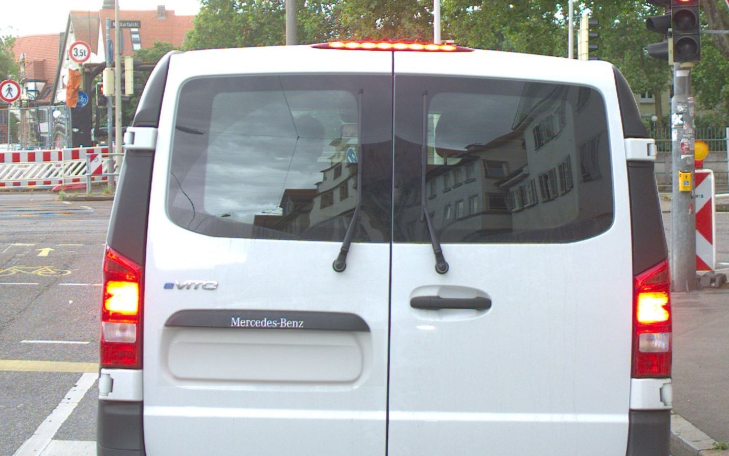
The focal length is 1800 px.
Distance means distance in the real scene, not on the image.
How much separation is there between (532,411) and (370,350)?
20.6 inches

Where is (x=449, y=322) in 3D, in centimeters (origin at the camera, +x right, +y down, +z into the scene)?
(25, 28, 539)

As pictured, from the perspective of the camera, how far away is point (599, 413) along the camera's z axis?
18.0 feet

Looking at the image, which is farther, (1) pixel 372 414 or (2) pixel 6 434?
(2) pixel 6 434

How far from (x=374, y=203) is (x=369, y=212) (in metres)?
0.05

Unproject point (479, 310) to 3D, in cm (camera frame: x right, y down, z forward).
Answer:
(35, 25, 546)

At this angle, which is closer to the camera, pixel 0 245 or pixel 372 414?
pixel 372 414

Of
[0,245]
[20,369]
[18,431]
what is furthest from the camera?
[0,245]

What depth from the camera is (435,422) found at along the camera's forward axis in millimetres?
5495

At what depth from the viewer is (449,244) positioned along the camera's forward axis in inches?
214

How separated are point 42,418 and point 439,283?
5.19 meters

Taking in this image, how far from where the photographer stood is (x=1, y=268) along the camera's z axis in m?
19.8

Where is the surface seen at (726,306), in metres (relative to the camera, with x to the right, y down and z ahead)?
(3.28, 0.71, 16.33)

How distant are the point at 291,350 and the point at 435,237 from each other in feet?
1.83

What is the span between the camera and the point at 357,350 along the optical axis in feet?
18.0

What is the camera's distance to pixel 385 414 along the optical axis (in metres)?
5.47

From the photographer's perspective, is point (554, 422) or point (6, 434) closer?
point (554, 422)

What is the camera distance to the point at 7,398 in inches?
426

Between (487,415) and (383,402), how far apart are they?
1.05 ft

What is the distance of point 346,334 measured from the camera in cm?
545

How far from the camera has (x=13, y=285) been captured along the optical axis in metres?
17.9

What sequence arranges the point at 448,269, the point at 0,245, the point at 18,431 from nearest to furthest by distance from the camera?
the point at 448,269 → the point at 18,431 → the point at 0,245

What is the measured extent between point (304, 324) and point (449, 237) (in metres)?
0.51
